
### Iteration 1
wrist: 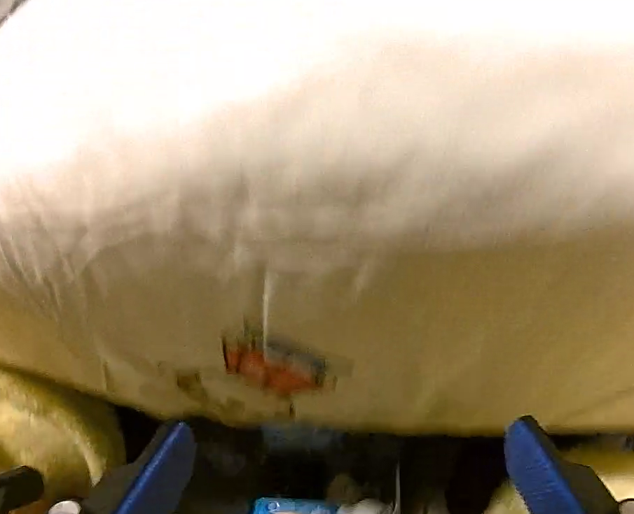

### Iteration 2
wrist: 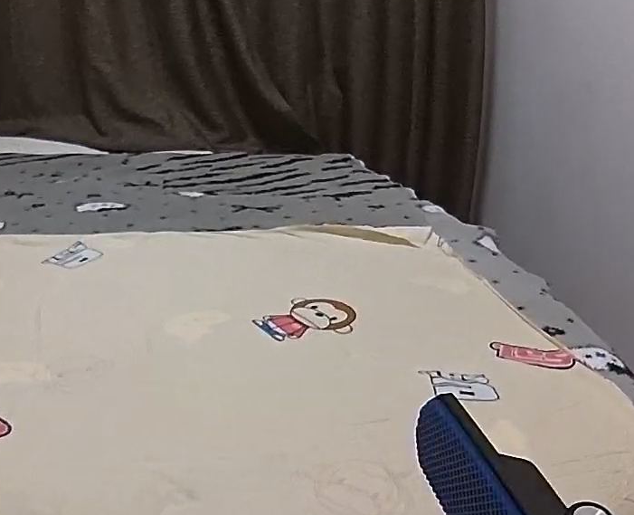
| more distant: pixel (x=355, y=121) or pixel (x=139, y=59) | pixel (x=355, y=121) |
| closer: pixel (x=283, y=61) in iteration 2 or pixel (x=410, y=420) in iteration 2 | pixel (x=410, y=420) in iteration 2 |
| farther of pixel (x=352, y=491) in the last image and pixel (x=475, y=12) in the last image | pixel (x=475, y=12) in the last image |
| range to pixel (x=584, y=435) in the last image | 43.0 cm |
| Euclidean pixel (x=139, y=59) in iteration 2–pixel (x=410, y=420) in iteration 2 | 154.6 cm |
